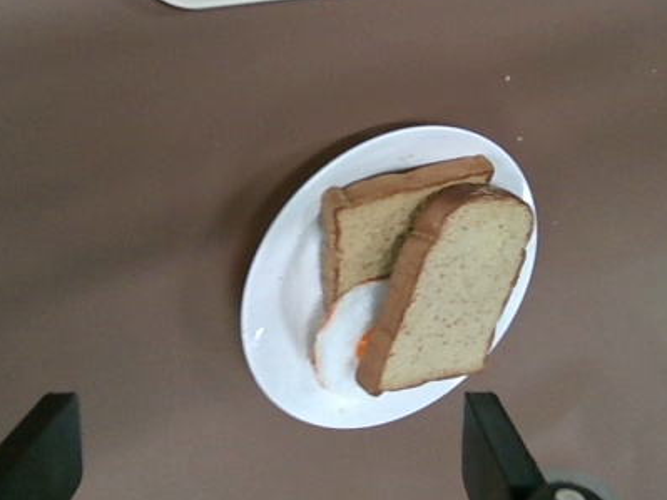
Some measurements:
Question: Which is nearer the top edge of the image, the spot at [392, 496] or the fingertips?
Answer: The fingertips

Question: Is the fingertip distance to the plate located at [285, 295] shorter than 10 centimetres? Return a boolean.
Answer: False

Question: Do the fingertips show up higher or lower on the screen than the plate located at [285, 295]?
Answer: Lower

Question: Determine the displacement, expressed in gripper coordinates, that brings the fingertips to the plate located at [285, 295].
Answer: 0.9 centimetres left / 4.3 centimetres down / 24.2 centimetres forward

